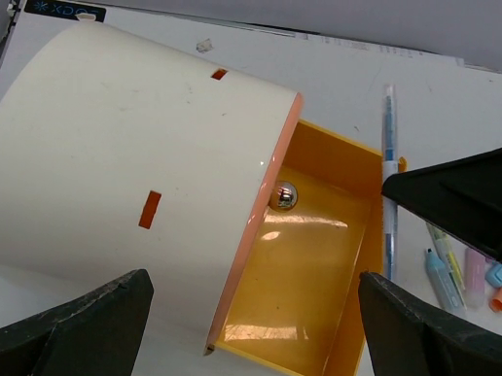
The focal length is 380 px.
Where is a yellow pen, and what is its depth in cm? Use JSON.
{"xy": [446, 256], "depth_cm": 52.2}
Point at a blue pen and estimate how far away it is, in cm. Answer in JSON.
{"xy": [444, 287], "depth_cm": 50.1}
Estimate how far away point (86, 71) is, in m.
0.238
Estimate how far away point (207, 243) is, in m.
0.223
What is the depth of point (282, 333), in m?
0.351
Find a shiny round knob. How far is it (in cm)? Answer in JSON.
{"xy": [284, 196], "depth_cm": 27.2}
